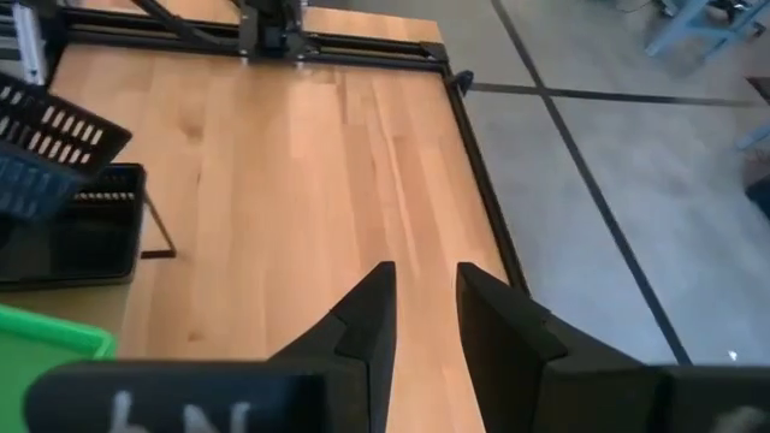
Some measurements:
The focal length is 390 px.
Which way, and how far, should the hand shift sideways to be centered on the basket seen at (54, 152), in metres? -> left by 0.287 metres
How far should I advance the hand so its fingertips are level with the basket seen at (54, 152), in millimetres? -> 221 millimetres
